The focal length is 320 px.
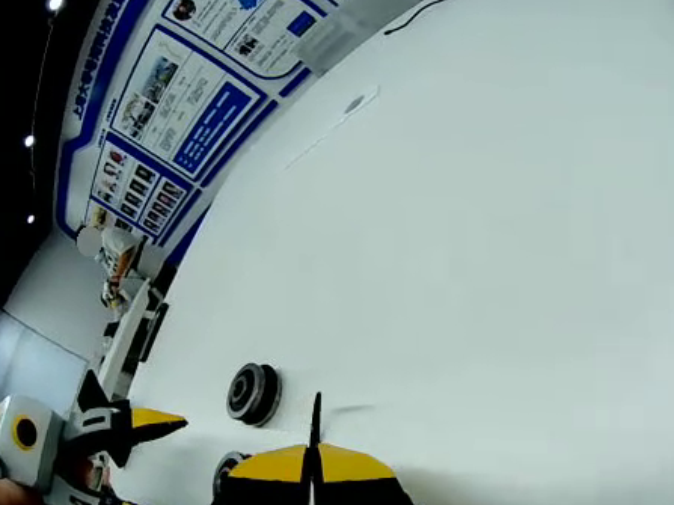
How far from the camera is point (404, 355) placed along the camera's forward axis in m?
0.142

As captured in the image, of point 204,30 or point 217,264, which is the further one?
point 204,30

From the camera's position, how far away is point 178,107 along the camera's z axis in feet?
7.031

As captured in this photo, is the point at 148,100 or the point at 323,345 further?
the point at 148,100

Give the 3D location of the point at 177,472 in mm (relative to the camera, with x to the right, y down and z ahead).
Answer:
(-154, 210, 226)

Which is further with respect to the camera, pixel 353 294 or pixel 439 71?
pixel 439 71

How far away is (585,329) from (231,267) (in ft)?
1.371

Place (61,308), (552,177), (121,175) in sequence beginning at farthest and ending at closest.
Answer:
(61,308), (121,175), (552,177)

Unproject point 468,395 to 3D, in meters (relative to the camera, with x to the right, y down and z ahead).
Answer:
(0.052, 0.053, 0.107)

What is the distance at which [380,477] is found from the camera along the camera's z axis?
7.4 centimetres

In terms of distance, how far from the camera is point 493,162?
0.557 feet

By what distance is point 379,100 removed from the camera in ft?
1.254

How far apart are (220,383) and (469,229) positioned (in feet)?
0.794

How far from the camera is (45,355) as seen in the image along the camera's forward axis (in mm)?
2685

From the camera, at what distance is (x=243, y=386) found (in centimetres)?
19.5

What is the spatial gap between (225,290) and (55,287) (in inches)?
181.65

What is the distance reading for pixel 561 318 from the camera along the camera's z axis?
9.6 cm

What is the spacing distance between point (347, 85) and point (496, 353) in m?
0.600

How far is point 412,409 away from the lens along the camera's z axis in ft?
0.396

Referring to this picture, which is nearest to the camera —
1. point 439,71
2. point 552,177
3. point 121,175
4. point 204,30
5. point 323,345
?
point 552,177

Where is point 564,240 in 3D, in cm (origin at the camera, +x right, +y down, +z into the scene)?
(9.7, -0.9, 11.1)

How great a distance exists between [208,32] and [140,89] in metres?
0.777

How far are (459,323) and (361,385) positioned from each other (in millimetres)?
58
